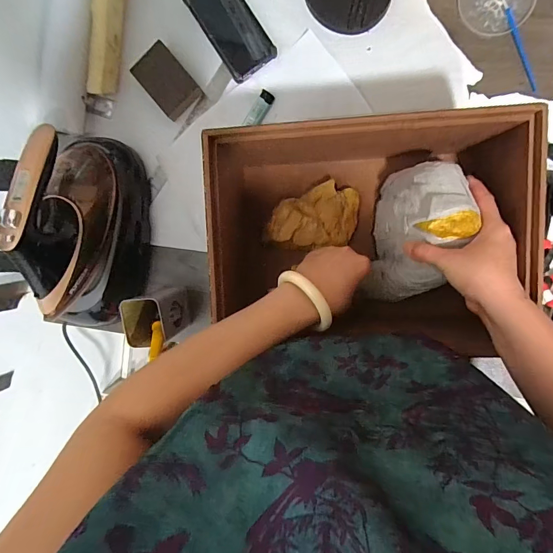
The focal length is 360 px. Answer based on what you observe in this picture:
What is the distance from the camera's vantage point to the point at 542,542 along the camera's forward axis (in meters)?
0.16

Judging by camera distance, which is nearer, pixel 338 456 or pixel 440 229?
pixel 338 456

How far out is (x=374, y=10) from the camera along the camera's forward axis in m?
0.55

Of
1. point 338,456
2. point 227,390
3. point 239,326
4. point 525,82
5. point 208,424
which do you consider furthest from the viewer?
point 525,82

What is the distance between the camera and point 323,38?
22.02 inches

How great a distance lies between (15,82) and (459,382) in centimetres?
71.3

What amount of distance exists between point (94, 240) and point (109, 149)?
0.520 ft

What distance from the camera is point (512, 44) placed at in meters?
0.54

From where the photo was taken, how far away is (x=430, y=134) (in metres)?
0.41

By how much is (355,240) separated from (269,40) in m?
0.35

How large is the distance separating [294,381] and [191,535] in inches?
5.93

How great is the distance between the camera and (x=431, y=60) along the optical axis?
55.4cm

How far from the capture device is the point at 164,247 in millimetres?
633

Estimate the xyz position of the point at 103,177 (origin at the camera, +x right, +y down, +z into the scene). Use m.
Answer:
(-0.264, -0.150, 0.550)

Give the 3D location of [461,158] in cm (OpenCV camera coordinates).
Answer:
(25.5, -16.3, 49.8)

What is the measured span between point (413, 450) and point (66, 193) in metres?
0.54

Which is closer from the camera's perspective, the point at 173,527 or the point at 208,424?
the point at 173,527

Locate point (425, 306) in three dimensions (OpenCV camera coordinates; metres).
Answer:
(0.189, 0.038, 0.457)

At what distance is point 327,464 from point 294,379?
12.9 centimetres

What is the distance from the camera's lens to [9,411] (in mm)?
606

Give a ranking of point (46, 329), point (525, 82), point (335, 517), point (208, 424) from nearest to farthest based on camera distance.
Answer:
point (335, 517)
point (208, 424)
point (525, 82)
point (46, 329)

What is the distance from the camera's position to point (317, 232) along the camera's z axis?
0.51 metres

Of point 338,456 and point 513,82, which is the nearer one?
point 338,456
